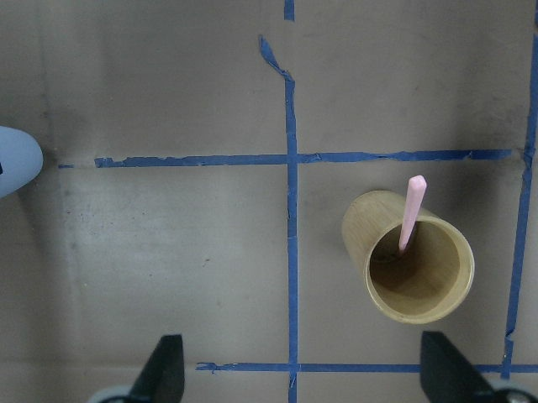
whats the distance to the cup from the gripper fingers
Approx. 8.3 inches.
